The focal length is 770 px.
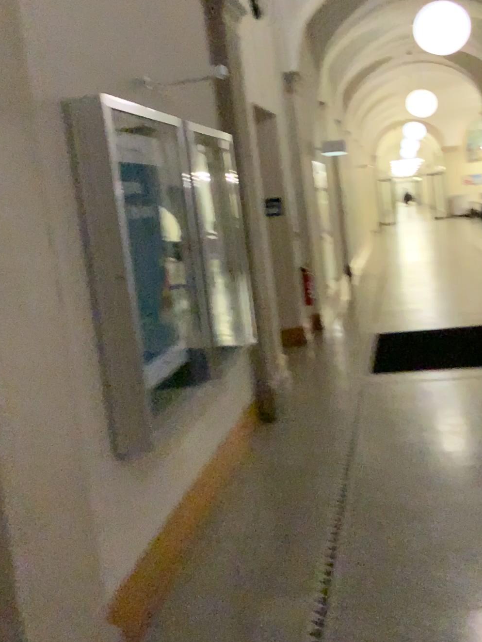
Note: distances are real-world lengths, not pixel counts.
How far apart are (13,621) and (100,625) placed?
54 centimetres

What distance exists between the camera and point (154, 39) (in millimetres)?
4354

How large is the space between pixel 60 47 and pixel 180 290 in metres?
1.51

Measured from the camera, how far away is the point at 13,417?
7.51 feet

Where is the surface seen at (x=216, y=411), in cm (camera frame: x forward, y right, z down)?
(496, -15, 57)

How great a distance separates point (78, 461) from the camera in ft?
9.12

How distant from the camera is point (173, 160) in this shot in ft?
13.5

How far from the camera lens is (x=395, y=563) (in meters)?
3.51

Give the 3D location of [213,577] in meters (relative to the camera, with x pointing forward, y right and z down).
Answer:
(3.61, -0.12, 1.17)

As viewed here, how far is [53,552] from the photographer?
247 cm

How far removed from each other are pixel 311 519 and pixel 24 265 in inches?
91.3

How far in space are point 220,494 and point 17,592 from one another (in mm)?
2446

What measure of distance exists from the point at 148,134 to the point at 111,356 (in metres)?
1.24

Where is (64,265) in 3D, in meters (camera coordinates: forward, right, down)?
(2.96, -0.68, -0.21)

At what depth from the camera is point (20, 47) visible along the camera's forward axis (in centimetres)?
255

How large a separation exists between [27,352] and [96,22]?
184 centimetres

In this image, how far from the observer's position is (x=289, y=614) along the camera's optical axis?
3.23 meters

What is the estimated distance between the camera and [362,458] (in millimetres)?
4885
